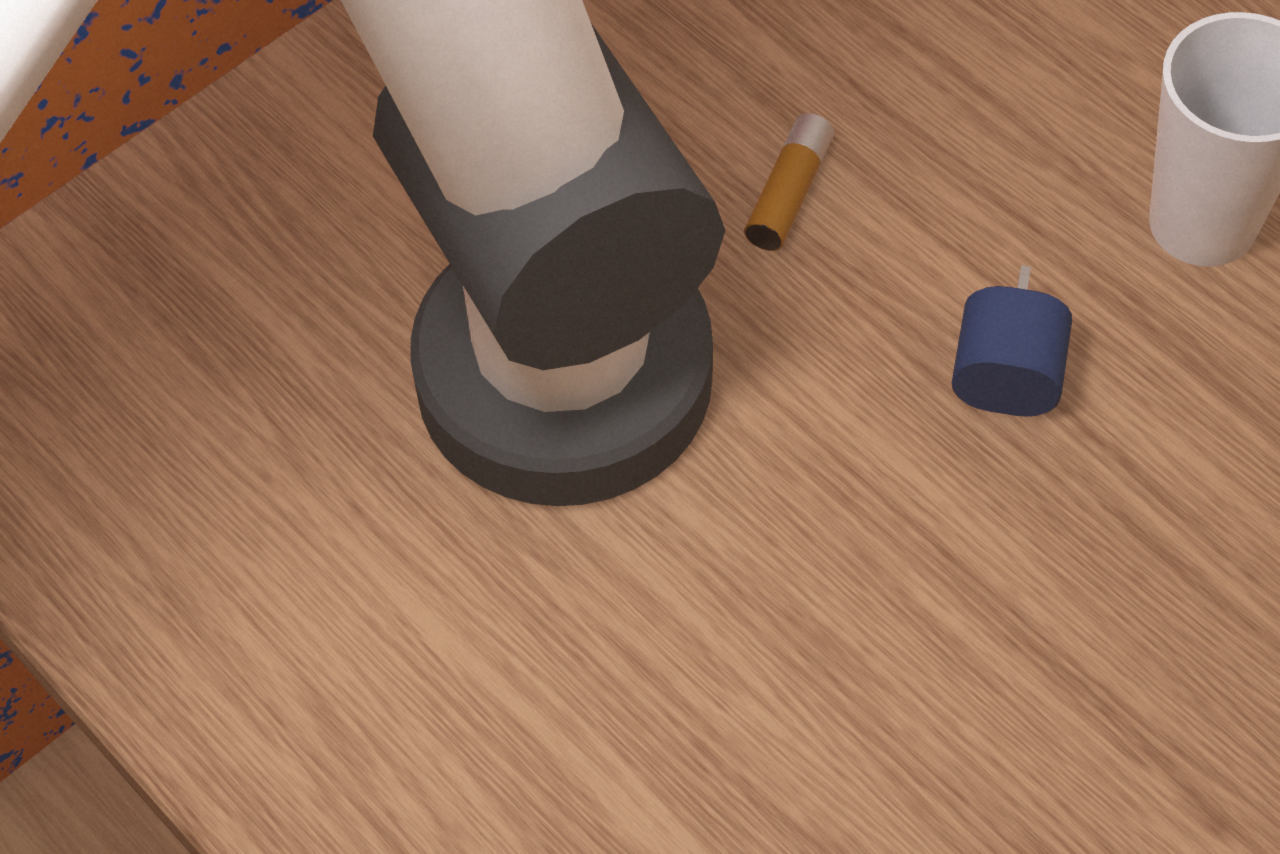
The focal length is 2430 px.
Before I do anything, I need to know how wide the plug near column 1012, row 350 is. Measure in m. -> 0.044
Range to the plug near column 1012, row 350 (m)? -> 0.980
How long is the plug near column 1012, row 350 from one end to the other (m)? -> 0.062
